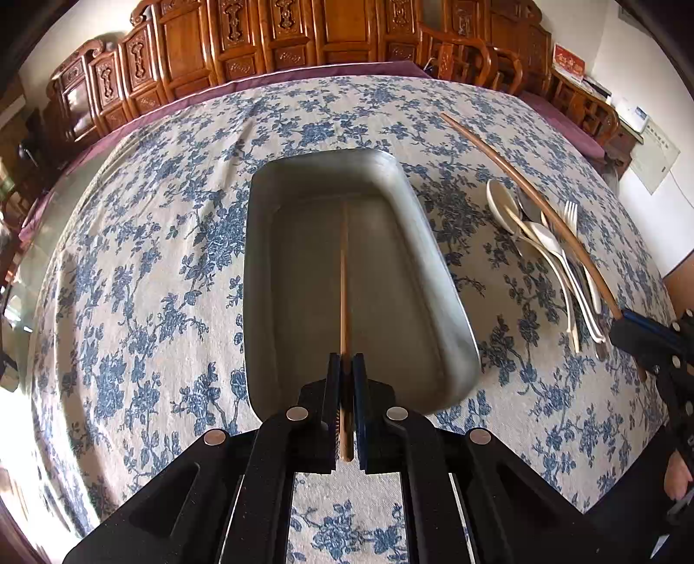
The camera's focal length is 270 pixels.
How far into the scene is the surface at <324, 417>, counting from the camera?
80 mm
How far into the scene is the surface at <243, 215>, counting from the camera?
245 mm
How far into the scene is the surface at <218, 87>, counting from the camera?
748 mm
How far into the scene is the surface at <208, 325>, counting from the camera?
193 mm
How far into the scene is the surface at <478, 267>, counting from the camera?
217 mm
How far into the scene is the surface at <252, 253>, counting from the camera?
168 mm
